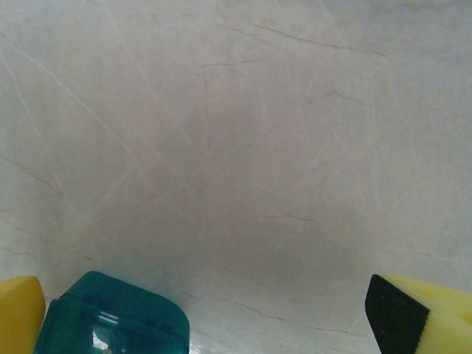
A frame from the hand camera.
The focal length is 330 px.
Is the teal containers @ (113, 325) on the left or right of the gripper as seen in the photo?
Left.

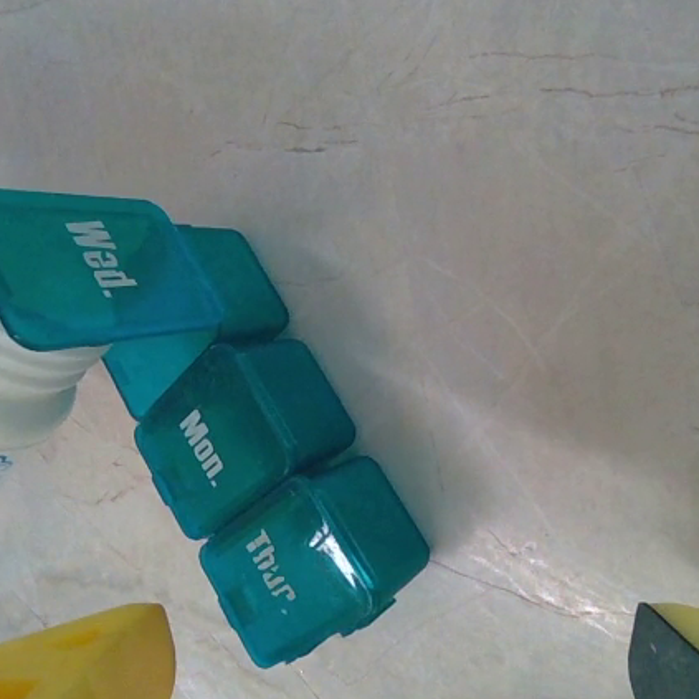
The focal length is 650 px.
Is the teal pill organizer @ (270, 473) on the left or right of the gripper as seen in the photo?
Left.

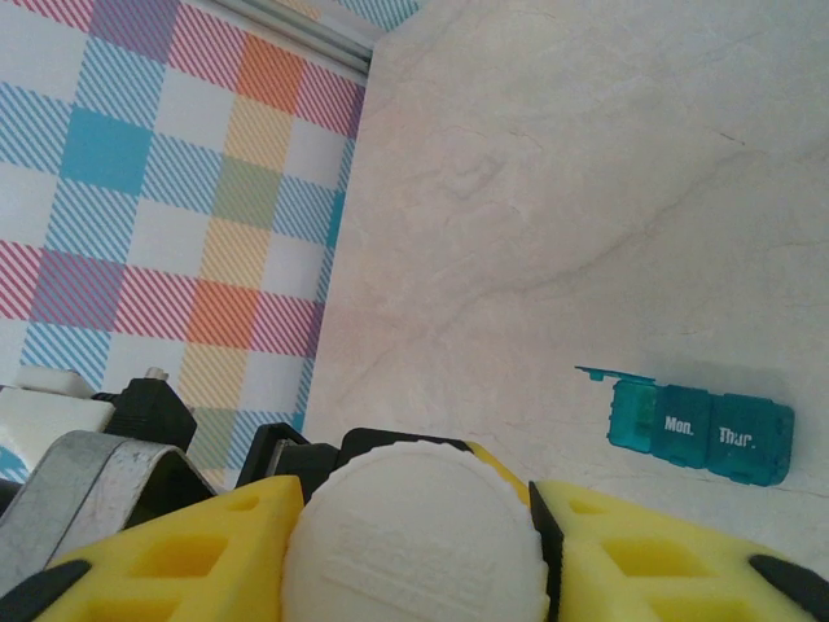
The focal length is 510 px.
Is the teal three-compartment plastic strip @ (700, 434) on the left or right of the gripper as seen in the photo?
Right.

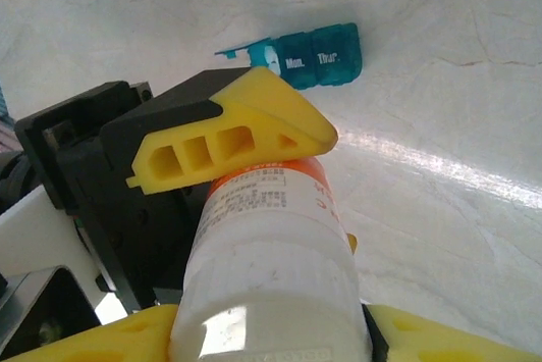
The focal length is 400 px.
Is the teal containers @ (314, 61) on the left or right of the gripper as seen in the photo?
Right.

